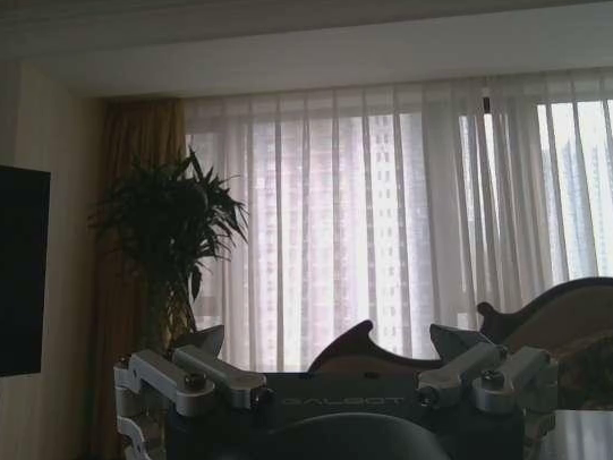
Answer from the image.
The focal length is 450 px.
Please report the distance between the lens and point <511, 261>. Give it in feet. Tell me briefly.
8.6 feet, roughly.

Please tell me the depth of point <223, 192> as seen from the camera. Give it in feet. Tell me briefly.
Maybe 7.3 feet.

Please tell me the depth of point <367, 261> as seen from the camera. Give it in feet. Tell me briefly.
Approximately 8.8 feet.

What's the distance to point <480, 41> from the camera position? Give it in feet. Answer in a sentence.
I'd say 7.1 feet.

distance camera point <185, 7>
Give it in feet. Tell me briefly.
Depth: 6.8 feet.

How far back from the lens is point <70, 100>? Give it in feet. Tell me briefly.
Looks like 8.3 feet.

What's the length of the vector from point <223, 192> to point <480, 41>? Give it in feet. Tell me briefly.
Around 4.8 feet, point to point.

